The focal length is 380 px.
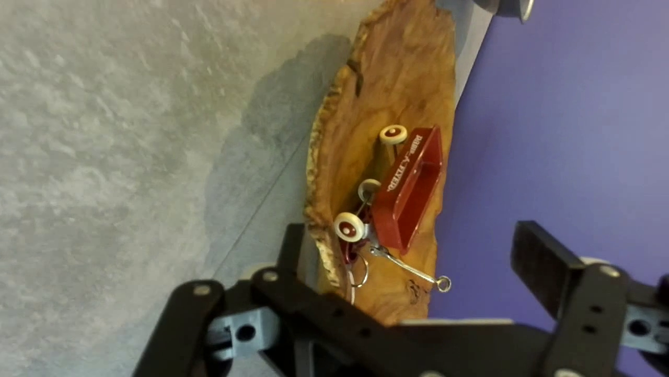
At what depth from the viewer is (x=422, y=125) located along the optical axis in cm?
32.9

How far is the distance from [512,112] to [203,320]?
1.782 feet

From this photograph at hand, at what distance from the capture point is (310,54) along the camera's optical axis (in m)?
0.22

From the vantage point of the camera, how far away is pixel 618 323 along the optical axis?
3.37 inches

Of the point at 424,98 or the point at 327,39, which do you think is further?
the point at 424,98

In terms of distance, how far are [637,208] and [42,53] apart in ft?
1.72

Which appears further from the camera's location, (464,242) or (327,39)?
(464,242)

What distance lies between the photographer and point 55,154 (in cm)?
11.7

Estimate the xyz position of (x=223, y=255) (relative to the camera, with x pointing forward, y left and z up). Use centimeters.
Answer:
(18.7, 5.5, -3.1)

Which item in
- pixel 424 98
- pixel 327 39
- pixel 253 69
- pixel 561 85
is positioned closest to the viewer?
pixel 253 69

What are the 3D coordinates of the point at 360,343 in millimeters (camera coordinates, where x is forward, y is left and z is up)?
(81, -5, -32)

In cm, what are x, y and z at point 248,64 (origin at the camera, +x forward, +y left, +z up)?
(18.2, 4.2, 6.0)

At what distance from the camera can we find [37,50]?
0.359ft

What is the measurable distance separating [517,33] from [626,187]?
301 millimetres

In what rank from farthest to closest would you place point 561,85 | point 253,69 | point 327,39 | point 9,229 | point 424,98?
point 561,85 > point 424,98 > point 327,39 > point 253,69 > point 9,229

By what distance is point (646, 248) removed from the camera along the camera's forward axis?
404 millimetres

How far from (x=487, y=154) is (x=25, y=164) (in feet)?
1.66

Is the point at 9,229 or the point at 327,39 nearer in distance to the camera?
the point at 9,229

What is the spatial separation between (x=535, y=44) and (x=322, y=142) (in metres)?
0.56

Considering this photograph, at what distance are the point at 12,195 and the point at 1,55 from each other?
3.8cm

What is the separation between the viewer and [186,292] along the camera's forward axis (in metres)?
0.10

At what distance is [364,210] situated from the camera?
266 mm

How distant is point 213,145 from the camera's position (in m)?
0.17
